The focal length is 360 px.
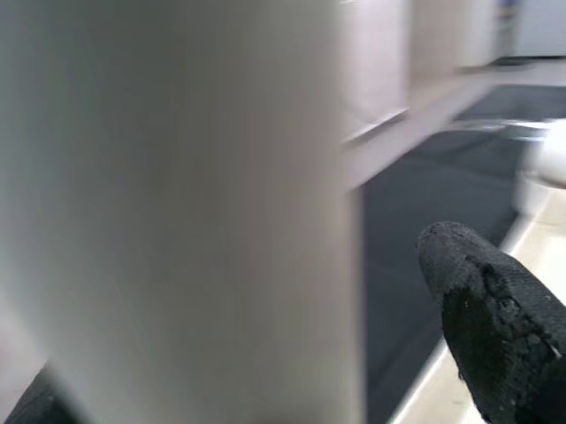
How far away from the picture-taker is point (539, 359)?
5.9 centimetres

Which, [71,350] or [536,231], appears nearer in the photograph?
[71,350]

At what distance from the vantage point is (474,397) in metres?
0.07

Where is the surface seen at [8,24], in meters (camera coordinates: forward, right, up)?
(0.037, -0.029, 0.019)

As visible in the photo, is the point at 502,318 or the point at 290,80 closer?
the point at 290,80

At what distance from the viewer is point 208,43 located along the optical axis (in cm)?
3.9

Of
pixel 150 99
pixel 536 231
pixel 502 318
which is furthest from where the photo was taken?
pixel 536 231

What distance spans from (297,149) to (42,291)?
0.04 m

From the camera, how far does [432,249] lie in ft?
0.27

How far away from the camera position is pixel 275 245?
0.167ft

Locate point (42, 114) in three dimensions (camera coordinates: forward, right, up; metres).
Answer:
(0.040, -0.027, 0.011)

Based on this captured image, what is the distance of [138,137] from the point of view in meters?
0.04

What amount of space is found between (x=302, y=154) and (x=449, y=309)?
0.171ft

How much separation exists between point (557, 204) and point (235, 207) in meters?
0.34

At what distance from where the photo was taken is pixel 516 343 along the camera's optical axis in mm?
62

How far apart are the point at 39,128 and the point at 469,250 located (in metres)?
0.08

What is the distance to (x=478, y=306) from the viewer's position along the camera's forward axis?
69 millimetres

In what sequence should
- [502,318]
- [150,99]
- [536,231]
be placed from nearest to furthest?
1. [150,99]
2. [502,318]
3. [536,231]

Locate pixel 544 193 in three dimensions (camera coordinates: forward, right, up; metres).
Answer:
(0.303, 0.223, 0.014)

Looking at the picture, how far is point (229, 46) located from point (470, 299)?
6.5 cm

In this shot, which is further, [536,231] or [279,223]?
[536,231]

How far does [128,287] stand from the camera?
0.05 m
